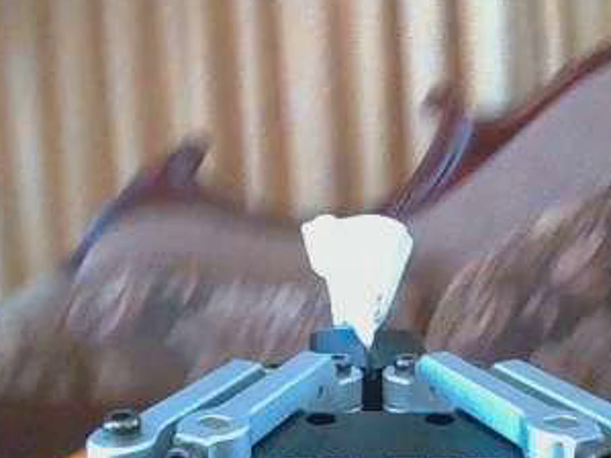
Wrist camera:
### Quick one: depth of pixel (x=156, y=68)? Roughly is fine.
Maybe 2.32 metres.

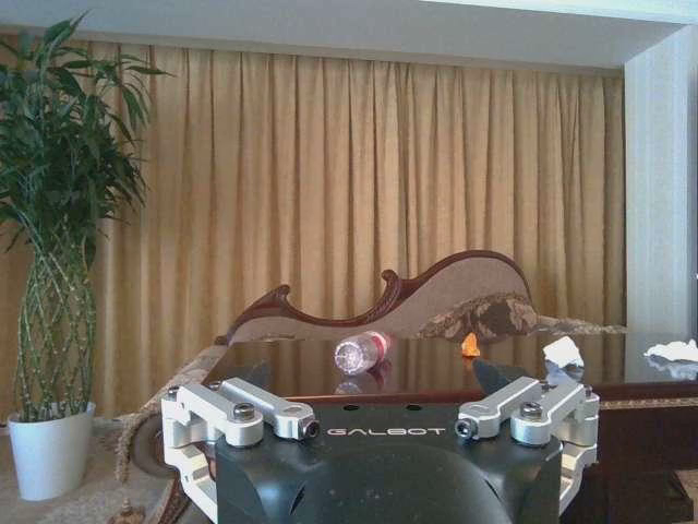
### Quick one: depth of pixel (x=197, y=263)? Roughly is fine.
Maybe 2.67 metres.

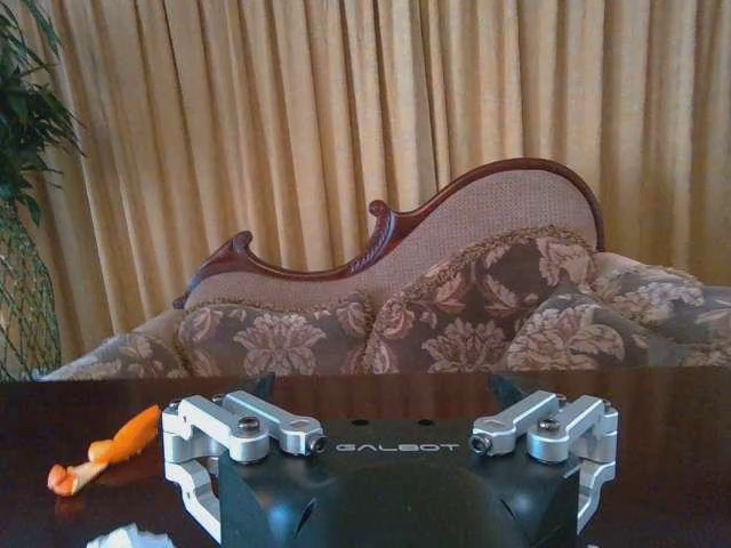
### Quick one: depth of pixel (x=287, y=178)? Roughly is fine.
Maybe 2.27 metres.

